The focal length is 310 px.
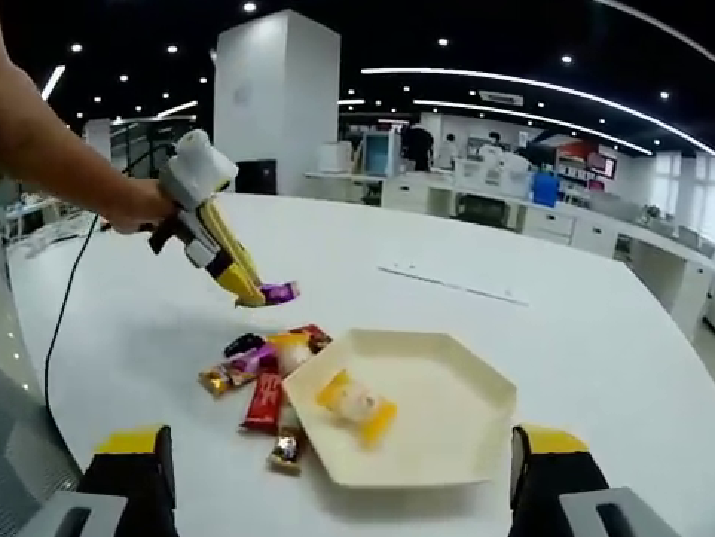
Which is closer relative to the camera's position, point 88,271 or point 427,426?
point 427,426

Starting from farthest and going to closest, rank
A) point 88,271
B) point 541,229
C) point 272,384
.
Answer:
point 541,229 → point 88,271 → point 272,384

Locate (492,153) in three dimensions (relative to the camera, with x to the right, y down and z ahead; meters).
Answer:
(1.078, -0.924, 2.229)

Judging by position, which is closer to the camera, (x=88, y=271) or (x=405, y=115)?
(x=88, y=271)

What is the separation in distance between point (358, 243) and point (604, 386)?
0.622 meters

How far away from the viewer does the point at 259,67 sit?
258.4 centimetres

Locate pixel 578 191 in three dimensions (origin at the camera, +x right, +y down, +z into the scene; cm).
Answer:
(335.0, -123.1, 379.7)

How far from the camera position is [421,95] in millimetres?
5505

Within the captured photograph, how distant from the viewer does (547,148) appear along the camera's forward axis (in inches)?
180.17

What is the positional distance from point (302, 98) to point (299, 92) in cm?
7.7

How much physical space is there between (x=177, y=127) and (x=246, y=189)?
3783mm

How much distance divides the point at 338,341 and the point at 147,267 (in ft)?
1.711

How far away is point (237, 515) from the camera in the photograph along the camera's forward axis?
0.161 metres

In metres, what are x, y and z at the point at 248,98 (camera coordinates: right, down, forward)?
(-1.070, -1.745, 2.728)

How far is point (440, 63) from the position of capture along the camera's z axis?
4211mm

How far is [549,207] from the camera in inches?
81.93

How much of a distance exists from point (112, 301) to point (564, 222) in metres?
2.534

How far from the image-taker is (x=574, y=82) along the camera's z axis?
11.358 feet

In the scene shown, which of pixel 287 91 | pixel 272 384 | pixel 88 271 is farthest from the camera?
pixel 287 91

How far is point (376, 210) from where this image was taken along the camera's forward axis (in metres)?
1.211

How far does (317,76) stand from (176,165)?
331.5cm

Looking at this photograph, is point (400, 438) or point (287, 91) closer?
point (400, 438)

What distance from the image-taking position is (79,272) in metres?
0.546
